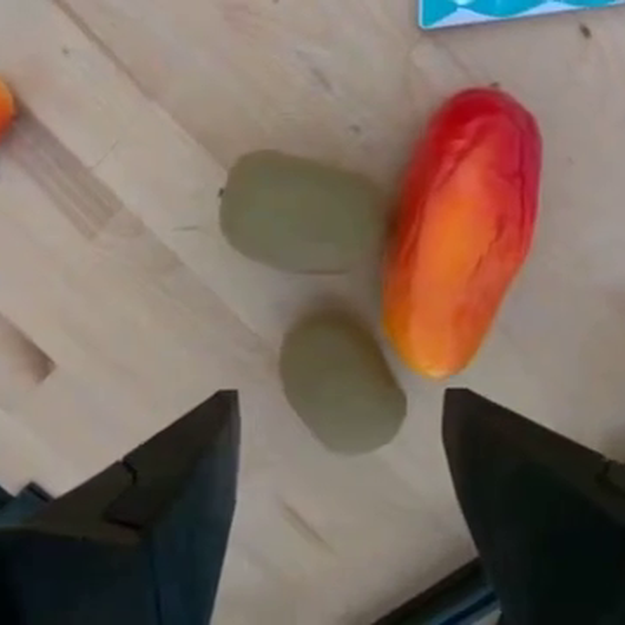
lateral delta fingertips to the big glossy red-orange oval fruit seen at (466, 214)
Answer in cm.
Right 6.6 centimetres.
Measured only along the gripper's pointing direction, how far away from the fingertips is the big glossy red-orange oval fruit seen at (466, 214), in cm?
14.2 centimetres.
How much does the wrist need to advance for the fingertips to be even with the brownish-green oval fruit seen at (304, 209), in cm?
14.1 centimetres.
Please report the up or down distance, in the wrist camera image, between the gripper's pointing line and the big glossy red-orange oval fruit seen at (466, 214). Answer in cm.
Up 1.2 centimetres.
